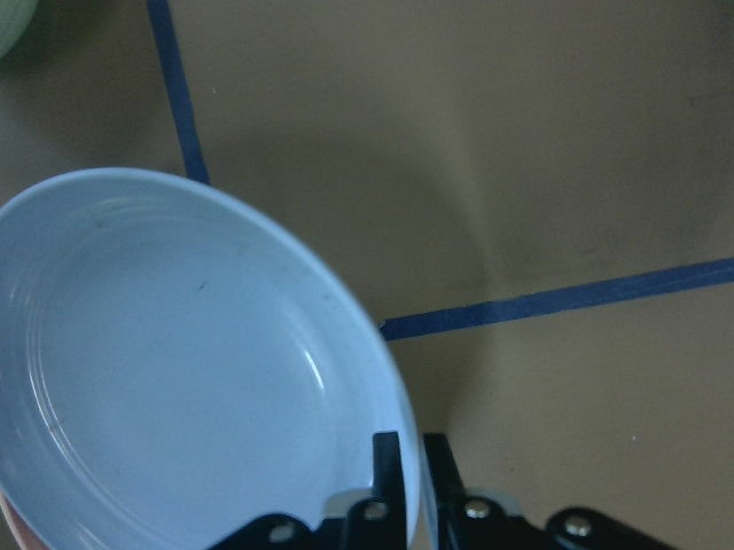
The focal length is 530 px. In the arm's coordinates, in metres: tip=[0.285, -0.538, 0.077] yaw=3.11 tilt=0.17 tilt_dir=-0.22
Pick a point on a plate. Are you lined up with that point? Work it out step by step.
Plate: pixel (200, 384)
Where the gripper would land: (426, 388)
Offset right in the picture ≈ -0.096 m
Offset up in the picture ≈ 0.006 m
Picture right, in the arm's axes = (cos(yaw), sin(yaw)) = (cos(3.11), sin(3.11)) = (-1.000, 0.032)
Picture up, in the arm's axes = (-sin(yaw), cos(yaw)) = (-0.032, -1.000)
Move = offset right × picture right + offset up × picture up = -0.096 × (-1.000, 0.032) + 0.006 × (-0.032, -1.000) = (0.096, -0.009) m
Target = tip + move = (0.285, -0.538) + (0.096, -0.009) = (0.381, -0.547) m
Length of the move = √(0.096² + (-0.009)²) = 0.096 m
Lined up (within 0.02 m)? 0.096 ≥ 0.02, so no
